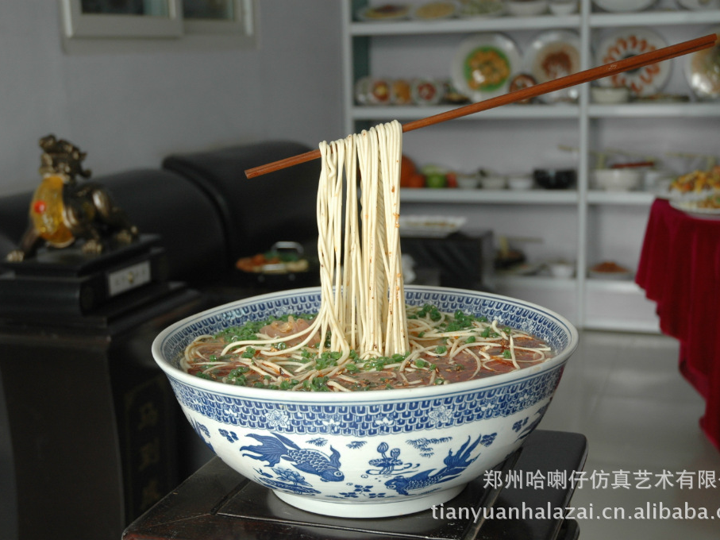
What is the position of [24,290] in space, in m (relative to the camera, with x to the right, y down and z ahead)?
(-0.69, 0.04, 1.60)

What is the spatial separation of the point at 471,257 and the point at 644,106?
116 centimetres

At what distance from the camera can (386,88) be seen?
4291mm

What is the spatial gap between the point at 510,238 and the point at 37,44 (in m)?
2.90

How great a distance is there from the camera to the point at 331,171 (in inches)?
35.2

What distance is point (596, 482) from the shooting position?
2369mm

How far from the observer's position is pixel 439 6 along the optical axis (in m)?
4.18

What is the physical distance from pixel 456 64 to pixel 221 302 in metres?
2.74

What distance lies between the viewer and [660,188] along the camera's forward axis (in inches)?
150

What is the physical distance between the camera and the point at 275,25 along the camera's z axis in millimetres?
3667

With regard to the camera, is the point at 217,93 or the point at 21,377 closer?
the point at 21,377

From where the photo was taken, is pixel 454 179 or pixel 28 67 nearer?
pixel 28 67

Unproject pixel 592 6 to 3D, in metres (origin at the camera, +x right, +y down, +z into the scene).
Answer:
(1.18, -1.34, 3.92)

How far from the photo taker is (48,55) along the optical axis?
7.38 feet

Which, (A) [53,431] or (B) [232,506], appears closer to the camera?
(B) [232,506]

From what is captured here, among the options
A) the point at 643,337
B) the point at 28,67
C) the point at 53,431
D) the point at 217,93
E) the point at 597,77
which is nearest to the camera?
the point at 597,77

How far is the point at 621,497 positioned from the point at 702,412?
2.65 ft

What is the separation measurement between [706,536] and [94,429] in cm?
158

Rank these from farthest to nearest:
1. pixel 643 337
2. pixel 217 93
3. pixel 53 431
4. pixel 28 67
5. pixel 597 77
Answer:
pixel 643 337 → pixel 217 93 → pixel 28 67 → pixel 53 431 → pixel 597 77

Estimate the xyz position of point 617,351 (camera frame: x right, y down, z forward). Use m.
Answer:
(1.24, 0.39, 3.69)

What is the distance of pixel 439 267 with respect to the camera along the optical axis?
12.0 feet

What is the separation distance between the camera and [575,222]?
171 inches

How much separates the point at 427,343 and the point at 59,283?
96cm
